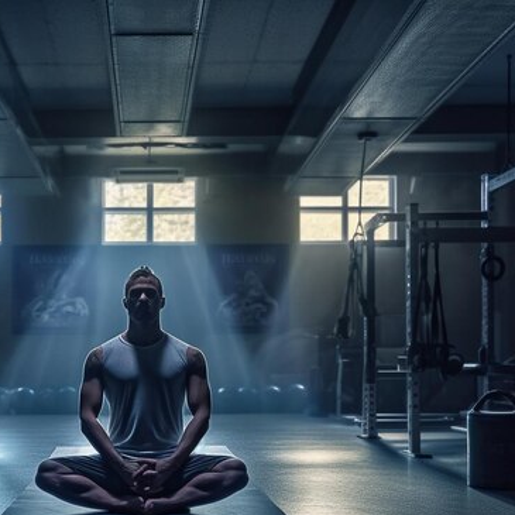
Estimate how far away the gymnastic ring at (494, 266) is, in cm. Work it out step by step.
Opposite edges: (492, 250), (492, 283)
Real size ≈ 22.3 cm
Apparent size = 283 - 250 = 33 px
Focal length ≈ 800 px
Depth = focal length · real size / apparent size = 800 · 22.3 / 33 = 540.6 cm
